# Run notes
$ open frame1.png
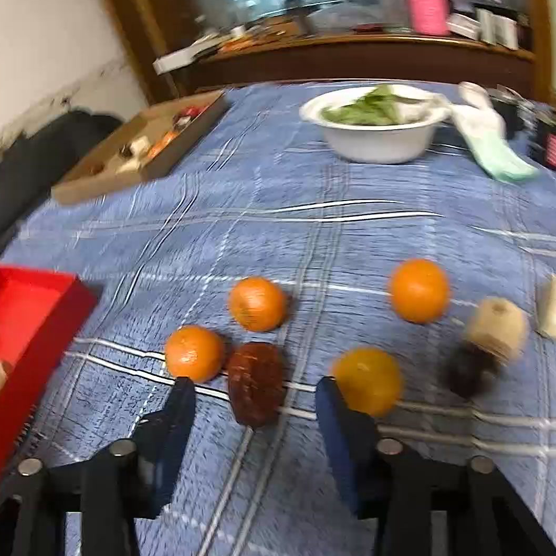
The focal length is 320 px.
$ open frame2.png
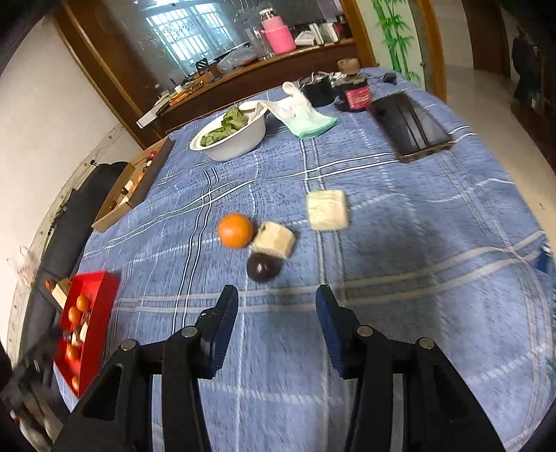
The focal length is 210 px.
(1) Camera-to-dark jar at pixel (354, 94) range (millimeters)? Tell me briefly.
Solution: 264 mm or so.
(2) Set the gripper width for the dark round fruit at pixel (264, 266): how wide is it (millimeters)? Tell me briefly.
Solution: Best guess: 28 mm.
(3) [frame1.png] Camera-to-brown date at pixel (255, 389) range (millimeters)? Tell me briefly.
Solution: Maybe 145 mm.
